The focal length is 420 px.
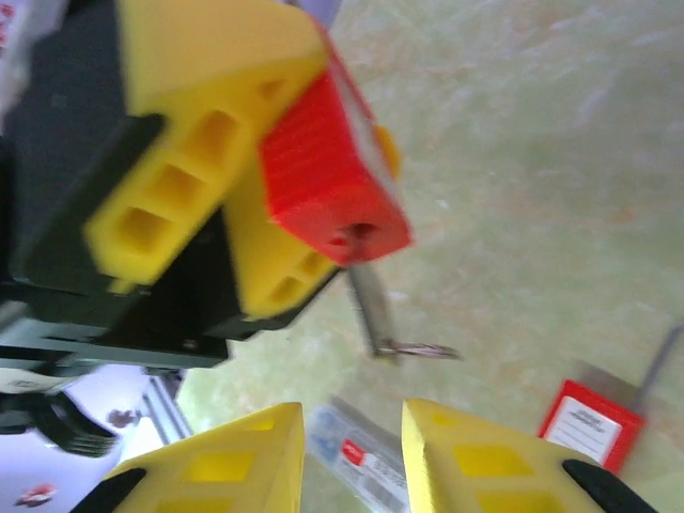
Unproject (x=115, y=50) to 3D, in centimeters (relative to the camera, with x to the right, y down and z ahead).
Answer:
(-4.1, -3.7, 7.3)

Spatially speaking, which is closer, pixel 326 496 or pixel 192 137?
pixel 192 137

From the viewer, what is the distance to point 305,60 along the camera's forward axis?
0.079 metres

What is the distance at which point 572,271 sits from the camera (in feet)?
0.859

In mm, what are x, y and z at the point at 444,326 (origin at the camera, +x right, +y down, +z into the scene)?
(75, 52, 316)

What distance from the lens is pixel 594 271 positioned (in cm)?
25.2

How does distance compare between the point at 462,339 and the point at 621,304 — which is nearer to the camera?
the point at 621,304

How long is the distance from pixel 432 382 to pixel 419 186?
170 mm

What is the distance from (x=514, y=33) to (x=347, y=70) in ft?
0.727

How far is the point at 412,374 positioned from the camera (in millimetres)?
323

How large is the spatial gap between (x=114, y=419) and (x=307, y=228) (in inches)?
27.94

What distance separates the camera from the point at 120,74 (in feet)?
0.233

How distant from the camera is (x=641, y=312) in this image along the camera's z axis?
0.754 feet

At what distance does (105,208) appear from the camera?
0.074m

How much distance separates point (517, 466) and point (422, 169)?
334mm

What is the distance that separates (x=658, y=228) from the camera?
235 millimetres

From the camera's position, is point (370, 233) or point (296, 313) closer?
point (370, 233)
